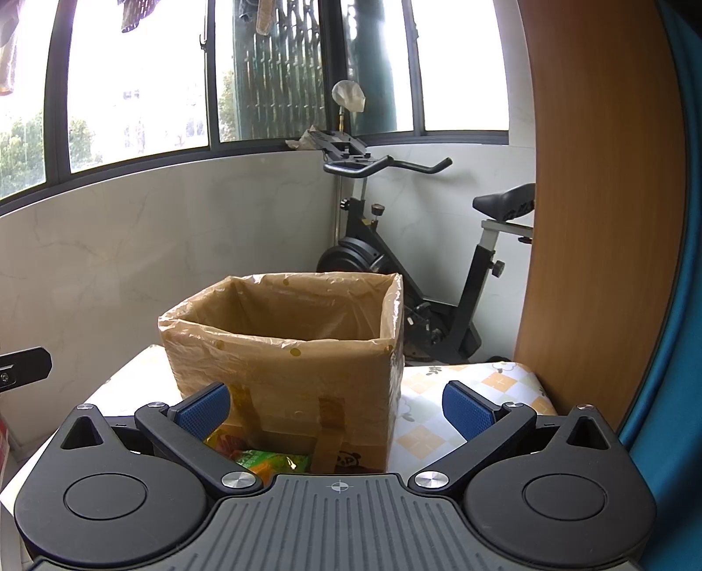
Out of the plastic-lined brown cardboard box at x=285, y=351 and the checked tablecloth at x=423, y=411, closest to the camera is the plastic-lined brown cardboard box.
Point x=321, y=70 sits 1.642 m from the camera.
Comparing point x=97, y=178 with point x=337, y=201, the nearer to the camera is point x=97, y=178.
